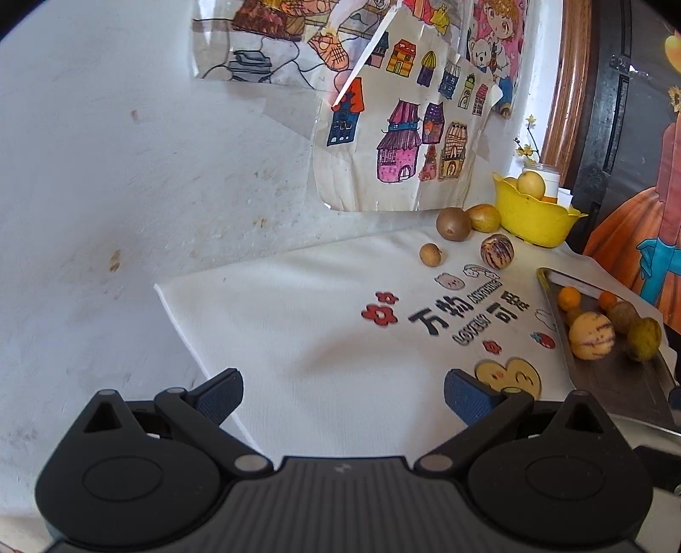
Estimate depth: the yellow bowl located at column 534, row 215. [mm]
Estimated at 497 mm.
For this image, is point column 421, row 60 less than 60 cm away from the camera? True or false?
true
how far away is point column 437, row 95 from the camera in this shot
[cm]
Roughly 35.9 cm from the viewpoint.
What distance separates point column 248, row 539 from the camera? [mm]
I'd say 38 mm.
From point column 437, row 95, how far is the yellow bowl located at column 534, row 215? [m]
Roughly 0.294 m.
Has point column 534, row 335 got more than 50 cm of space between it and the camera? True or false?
false
